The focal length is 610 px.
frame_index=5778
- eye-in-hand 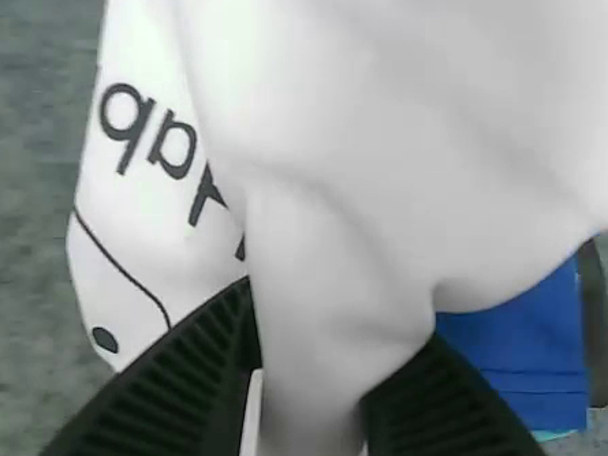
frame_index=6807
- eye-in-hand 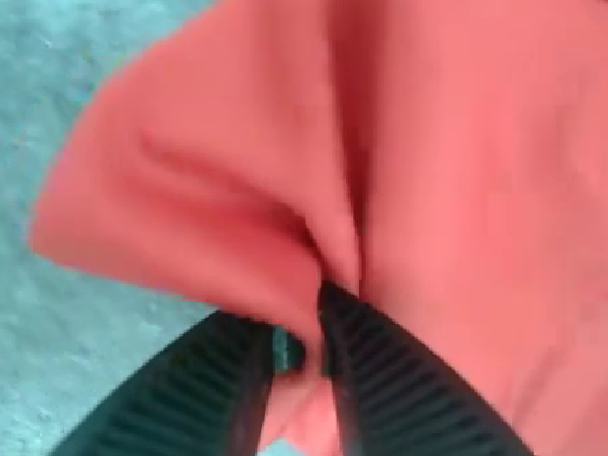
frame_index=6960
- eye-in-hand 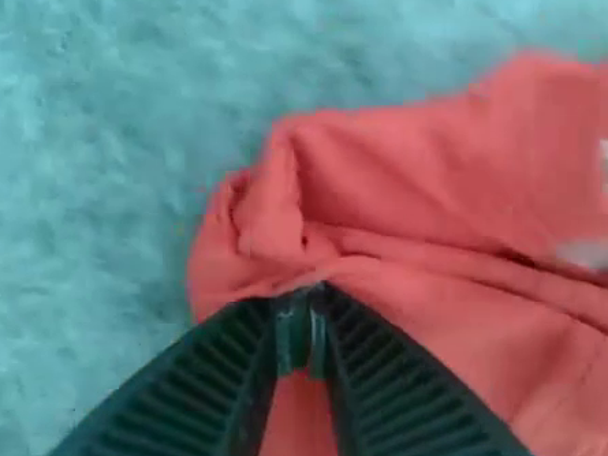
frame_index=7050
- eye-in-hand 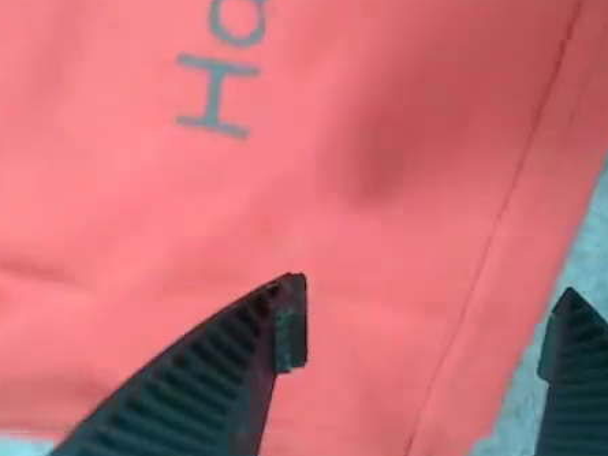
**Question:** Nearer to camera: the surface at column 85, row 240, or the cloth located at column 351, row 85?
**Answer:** The cloth located at column 351, row 85

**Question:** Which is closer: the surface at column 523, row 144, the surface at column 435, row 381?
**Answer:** The surface at column 523, row 144

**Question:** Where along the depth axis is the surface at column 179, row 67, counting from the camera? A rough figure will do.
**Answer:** Roughly 0.13 metres

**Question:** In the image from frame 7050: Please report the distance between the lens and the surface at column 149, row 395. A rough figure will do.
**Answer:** Roughly 0.10 metres

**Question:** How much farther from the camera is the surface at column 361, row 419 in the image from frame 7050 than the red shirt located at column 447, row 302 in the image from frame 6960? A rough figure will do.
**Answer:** 0.07 metres

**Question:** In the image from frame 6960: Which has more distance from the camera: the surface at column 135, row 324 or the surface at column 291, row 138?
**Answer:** The surface at column 135, row 324

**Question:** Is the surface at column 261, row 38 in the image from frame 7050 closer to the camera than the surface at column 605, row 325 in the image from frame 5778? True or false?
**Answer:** True

